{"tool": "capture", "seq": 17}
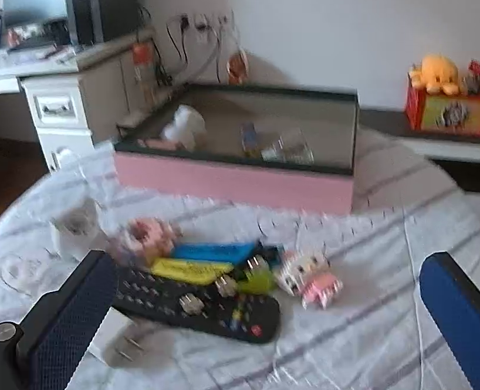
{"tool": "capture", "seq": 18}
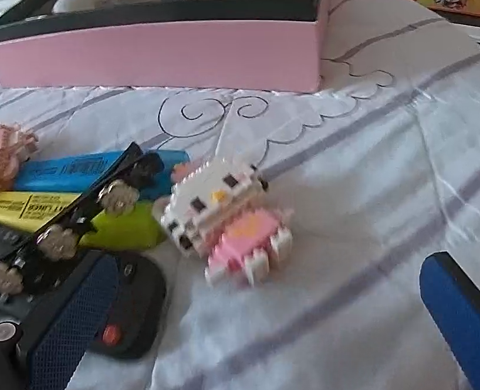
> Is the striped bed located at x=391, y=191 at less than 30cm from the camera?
yes
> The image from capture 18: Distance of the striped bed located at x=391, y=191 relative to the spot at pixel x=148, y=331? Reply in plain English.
Looks like 11.5cm.
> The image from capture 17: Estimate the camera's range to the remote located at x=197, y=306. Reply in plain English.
Estimated at 26.0cm.
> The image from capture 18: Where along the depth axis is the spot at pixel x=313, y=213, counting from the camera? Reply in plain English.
Estimated at 14.9cm.
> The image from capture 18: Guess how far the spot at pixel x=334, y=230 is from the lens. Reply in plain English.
Close to 14.2cm.
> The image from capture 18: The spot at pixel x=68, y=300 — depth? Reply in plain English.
Roughly 8.4cm from the viewpoint.
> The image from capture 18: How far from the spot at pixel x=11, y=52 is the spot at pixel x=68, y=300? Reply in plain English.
About 24.5cm.
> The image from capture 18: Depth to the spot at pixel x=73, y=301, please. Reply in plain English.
It's roughly 8.5cm from the lens.
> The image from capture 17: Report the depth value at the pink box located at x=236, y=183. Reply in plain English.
It's roughly 37.9cm from the lens.
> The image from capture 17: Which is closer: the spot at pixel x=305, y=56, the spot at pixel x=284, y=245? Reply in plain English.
the spot at pixel x=284, y=245
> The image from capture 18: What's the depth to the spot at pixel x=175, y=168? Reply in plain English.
It's roughly 15.3cm from the lens.
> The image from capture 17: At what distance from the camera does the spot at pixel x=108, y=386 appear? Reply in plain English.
Around 21.7cm.
